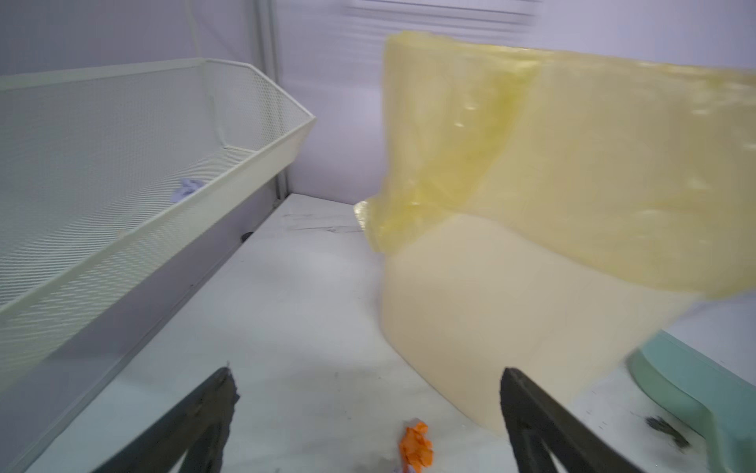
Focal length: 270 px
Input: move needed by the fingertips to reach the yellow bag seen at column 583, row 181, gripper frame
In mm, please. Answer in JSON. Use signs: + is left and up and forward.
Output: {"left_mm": -89, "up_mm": 56, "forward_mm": 44}
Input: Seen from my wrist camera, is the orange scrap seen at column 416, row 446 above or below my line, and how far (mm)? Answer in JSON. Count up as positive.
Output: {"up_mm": -164}
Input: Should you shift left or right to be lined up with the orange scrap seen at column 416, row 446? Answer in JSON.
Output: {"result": "right"}
